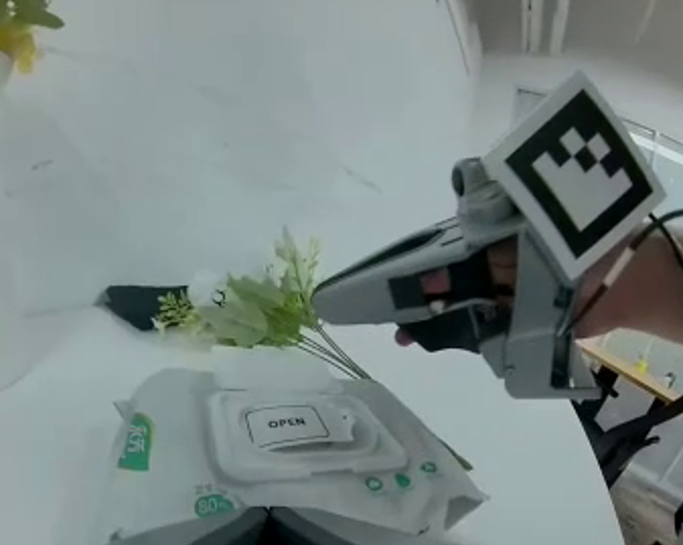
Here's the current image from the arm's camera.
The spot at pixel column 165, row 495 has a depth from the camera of 0.087m.
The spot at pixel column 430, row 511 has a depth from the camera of 0.120m.
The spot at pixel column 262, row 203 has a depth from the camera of 0.581m.
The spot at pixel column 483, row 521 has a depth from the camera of 0.183m.
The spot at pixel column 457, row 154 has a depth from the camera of 2.068m.
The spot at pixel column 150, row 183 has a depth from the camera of 0.368m.
